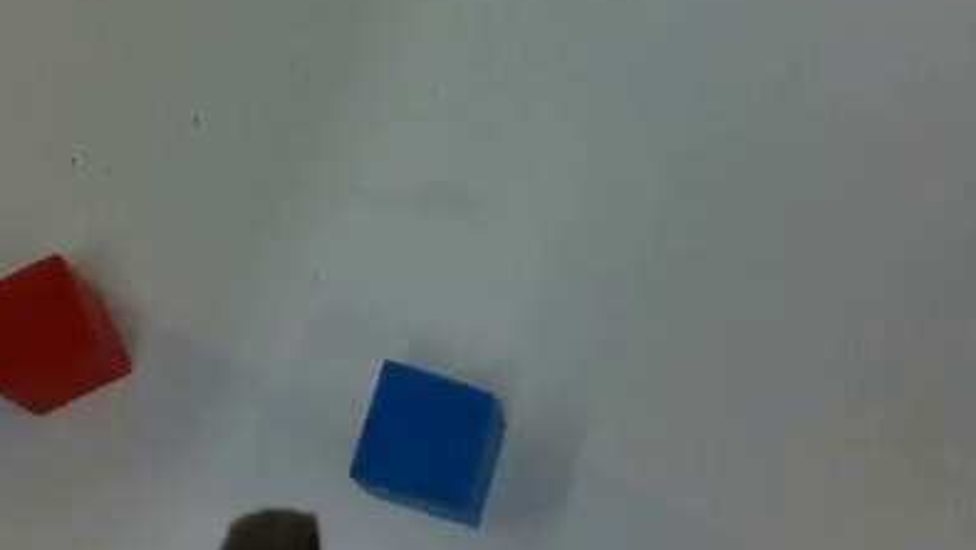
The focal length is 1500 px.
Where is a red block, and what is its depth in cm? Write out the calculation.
Position in the image: (50, 348)
Edge pixels: (13, 272), (73, 397)
Span in the image = √((73 - 13)² + (397 - 272)²) = 139 px
Physical span ≈ 3.6 cm
Depth = focal length · physical span / span in the image = 1500 · 3.6 / 139 = 38.8 cm
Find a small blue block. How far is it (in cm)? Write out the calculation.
Position in the image: (429, 444)
Edge pixels: (411, 507), (451, 379)
Span in the image = √((451 - 411)² + (507 - 379)²) = 134 px
Physical span ≈ 3.1 cm
Depth = focal length · physical span / span in the image = 1500 · 3.1 / 134 = 34.7 cm
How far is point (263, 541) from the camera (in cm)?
10.9
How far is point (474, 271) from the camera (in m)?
0.39
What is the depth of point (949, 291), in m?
0.37
